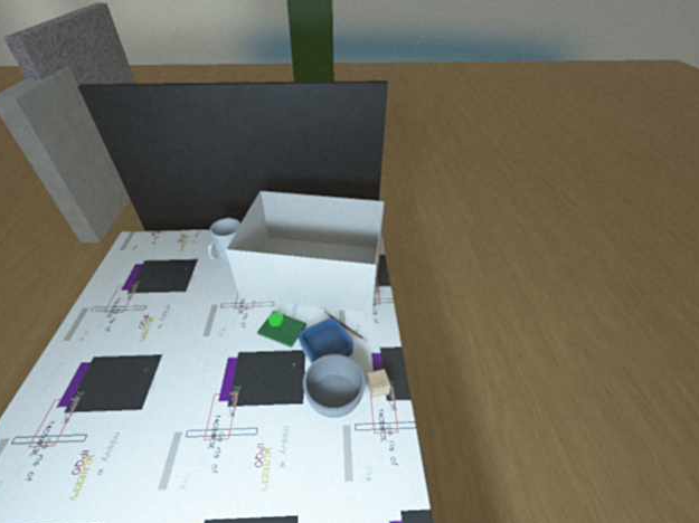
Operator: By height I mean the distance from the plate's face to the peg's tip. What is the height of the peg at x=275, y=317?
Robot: 0.01 m
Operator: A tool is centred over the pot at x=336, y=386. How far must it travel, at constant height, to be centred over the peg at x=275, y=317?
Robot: 0.22 m
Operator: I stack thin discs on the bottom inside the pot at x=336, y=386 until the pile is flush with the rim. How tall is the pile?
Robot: 0.05 m
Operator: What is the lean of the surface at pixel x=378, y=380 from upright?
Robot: 89 degrees
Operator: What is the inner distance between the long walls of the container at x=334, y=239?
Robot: 0.24 m
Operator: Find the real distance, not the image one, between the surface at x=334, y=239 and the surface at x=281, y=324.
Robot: 0.32 m
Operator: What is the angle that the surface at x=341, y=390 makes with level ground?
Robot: 0 degrees
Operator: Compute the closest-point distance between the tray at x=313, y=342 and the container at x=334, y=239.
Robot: 0.04 m
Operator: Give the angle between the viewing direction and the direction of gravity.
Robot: 48 degrees
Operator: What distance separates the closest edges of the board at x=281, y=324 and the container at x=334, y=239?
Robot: 0.03 m
